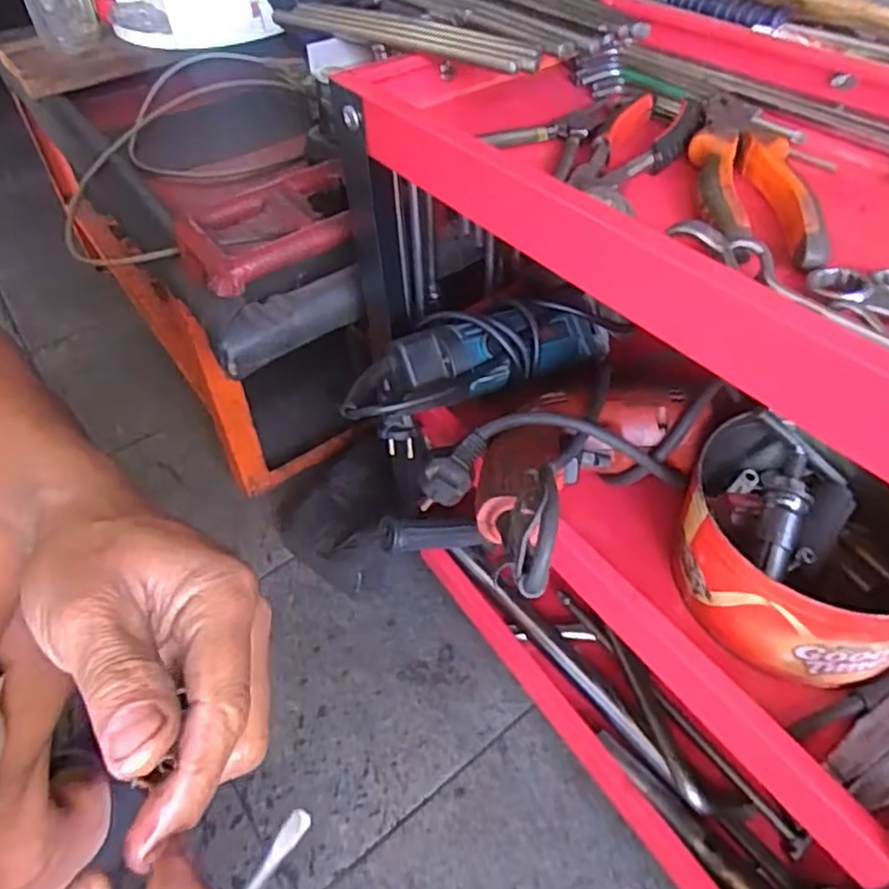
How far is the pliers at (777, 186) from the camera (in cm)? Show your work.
Opposite edges: (714, 98), (803, 272)
Physical size across the line of sight ≈ 10.8 cm
Size in the image = √((803 - 714)² + (272 - 98)²) = 195 px
Focal length ≈ 680 px
Distance = focal length × physical size / size in the image = 680 × 10.8 / 195 = 37.7 cm
